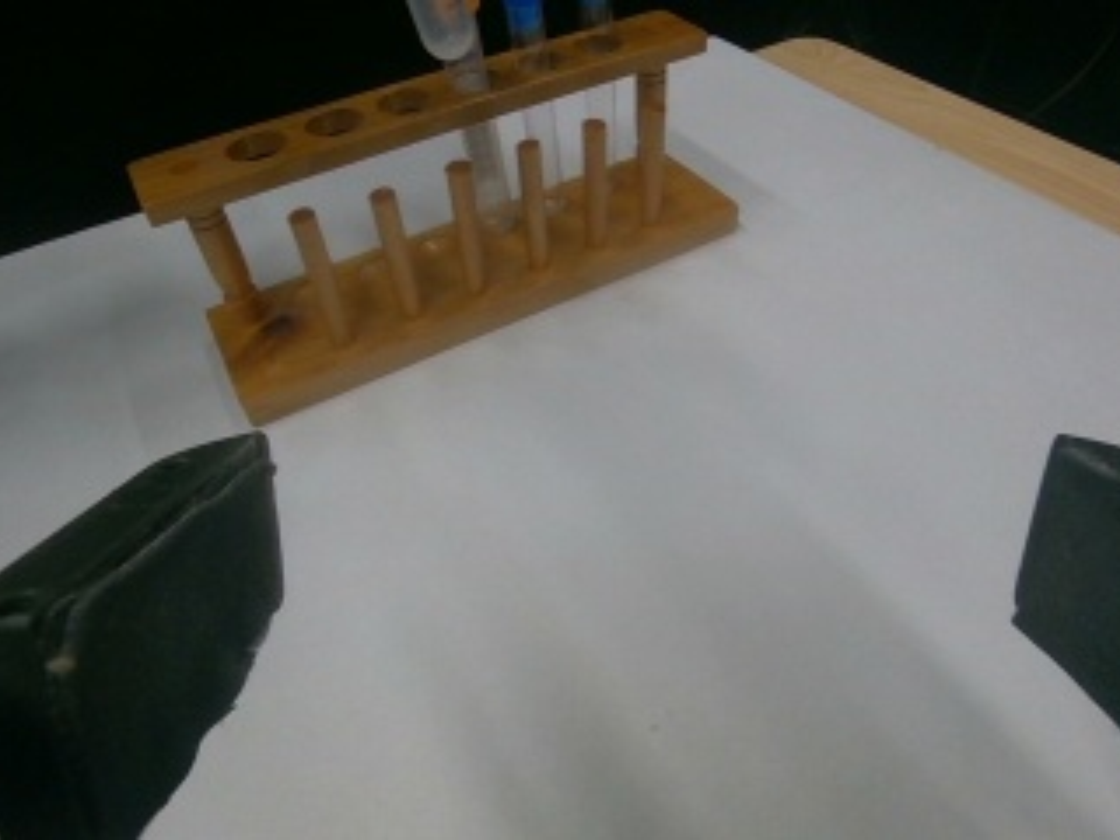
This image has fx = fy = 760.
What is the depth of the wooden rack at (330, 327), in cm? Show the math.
True size ≈ 19.7 cm
Edges: (218, 286), (663, 138)
Apparent size = √((663 − 218)² + (286 − 138)²) = 469 px
Distance = focal length × true size ÷ apparent size = 760 × 19.7 ÷ 469 = 31.9 cm
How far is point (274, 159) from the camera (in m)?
0.272
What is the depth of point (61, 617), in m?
0.057
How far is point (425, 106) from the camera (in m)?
0.305
